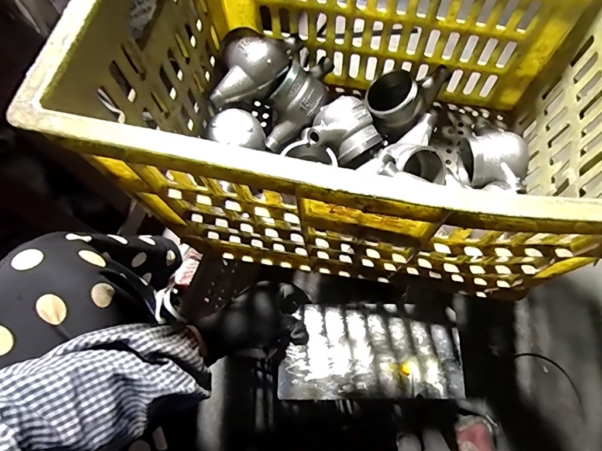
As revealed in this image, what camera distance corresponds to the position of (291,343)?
19.88 inches

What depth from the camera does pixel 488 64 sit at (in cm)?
54.2

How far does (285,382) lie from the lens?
1.606 ft

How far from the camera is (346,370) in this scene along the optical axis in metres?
0.489

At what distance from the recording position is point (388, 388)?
18.78 inches

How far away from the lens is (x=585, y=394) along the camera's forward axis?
2.305ft

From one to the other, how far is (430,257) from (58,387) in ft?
1.108

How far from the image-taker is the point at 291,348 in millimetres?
506

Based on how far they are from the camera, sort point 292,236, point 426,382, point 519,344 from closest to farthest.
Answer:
point 292,236 < point 426,382 < point 519,344

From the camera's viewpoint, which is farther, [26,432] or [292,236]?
[292,236]

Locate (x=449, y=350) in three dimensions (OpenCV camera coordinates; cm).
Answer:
(19.9, 16.8, 48.9)

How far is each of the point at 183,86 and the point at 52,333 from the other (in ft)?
0.991

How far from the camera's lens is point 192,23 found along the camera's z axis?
18.74 inches

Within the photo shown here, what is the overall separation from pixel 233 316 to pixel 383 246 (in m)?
0.186

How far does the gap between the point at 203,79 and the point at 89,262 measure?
11.43 inches

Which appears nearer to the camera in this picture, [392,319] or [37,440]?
[37,440]

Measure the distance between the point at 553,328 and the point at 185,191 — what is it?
0.796 m

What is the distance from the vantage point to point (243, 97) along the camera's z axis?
0.541 meters

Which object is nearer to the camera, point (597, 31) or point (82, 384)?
point (82, 384)

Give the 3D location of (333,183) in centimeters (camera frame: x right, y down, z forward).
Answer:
(2.2, -2.8, 24.8)

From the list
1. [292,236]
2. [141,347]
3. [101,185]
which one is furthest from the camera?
[101,185]

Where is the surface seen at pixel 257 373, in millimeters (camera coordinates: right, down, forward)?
(-81, 286, 746)

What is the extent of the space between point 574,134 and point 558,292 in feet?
1.633
